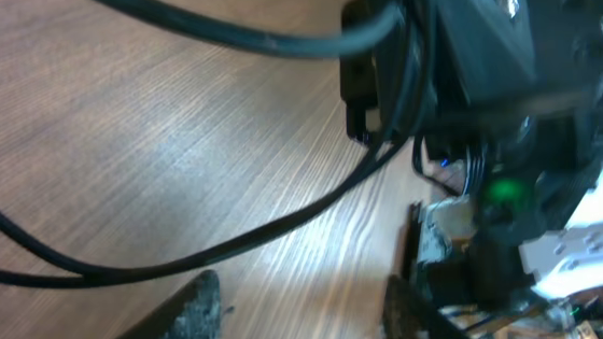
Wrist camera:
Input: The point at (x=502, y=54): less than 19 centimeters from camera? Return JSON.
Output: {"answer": true}
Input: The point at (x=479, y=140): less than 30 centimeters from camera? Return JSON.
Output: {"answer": true}
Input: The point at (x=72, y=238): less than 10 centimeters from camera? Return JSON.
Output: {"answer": false}
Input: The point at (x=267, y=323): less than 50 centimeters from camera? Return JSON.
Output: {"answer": true}
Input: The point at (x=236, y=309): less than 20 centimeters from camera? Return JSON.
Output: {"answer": false}
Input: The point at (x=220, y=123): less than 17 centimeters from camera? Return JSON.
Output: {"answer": false}
